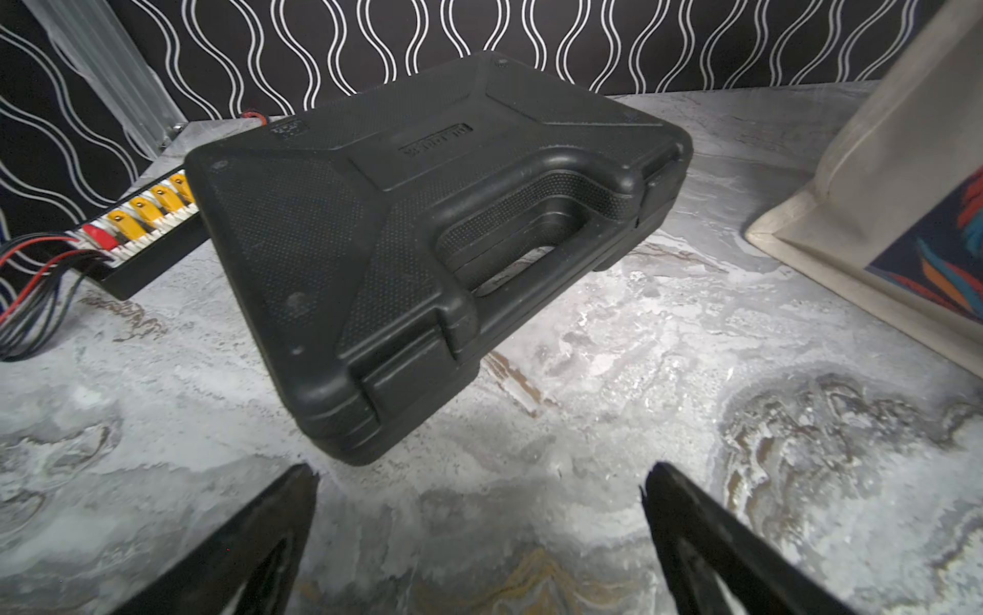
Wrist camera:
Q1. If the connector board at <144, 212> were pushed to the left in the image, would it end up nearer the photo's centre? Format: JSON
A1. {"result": "no"}

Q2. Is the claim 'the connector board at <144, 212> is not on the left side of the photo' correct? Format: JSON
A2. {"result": "no"}

